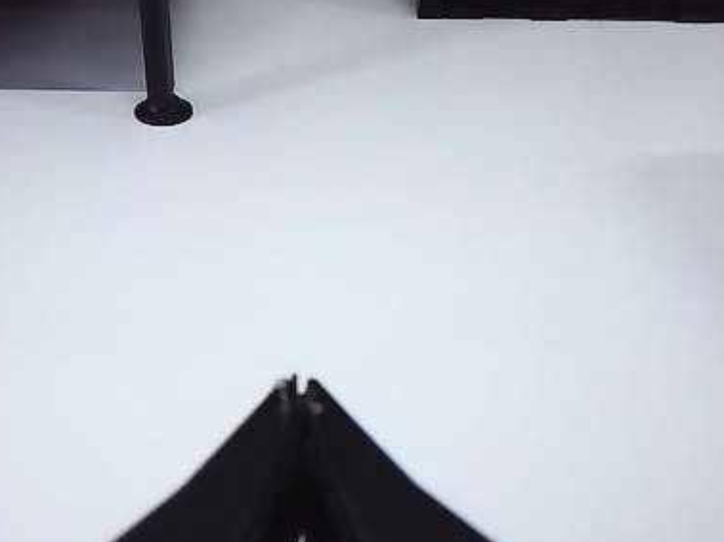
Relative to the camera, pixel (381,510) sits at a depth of 91 mm.
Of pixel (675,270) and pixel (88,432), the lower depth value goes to pixel (88,432).
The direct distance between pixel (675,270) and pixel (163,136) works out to 237 mm.
